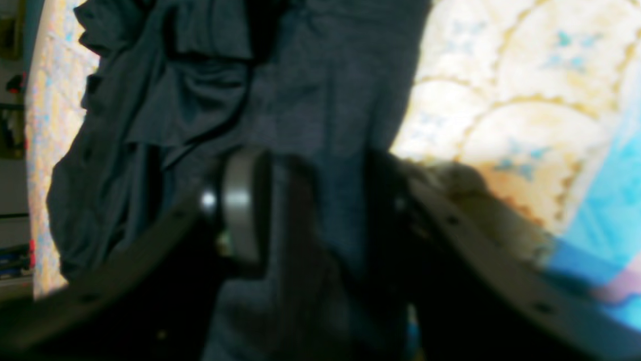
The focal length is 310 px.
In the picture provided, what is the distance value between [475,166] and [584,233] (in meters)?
0.03

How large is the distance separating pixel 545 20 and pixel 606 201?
4.7 centimetres

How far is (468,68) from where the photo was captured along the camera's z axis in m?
0.09

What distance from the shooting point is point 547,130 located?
0.08 metres

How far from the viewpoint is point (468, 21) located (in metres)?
0.09

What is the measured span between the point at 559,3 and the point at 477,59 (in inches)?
0.82

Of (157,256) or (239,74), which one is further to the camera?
(239,74)

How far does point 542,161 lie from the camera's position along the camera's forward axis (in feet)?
0.27

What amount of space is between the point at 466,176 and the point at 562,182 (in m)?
0.02

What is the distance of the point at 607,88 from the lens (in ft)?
0.24

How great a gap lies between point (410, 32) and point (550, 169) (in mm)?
57

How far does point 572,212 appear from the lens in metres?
0.08

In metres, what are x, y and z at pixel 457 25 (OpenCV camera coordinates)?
(0.041, -0.046, 0.095)

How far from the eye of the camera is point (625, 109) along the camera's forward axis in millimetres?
72

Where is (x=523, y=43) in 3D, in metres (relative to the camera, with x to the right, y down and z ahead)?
(0.054, -0.036, 0.085)

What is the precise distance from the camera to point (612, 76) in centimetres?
7.3

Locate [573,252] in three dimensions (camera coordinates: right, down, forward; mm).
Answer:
(63, 18, 78)

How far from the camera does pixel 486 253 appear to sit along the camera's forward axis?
6.5 cm

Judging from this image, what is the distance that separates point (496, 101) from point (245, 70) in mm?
94

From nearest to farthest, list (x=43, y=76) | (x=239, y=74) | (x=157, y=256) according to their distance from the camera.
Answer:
(x=157, y=256)
(x=239, y=74)
(x=43, y=76)

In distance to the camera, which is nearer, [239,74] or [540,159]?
[540,159]

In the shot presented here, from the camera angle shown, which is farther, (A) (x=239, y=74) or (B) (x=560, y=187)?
(A) (x=239, y=74)

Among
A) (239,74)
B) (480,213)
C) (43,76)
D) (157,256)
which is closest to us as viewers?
(157,256)
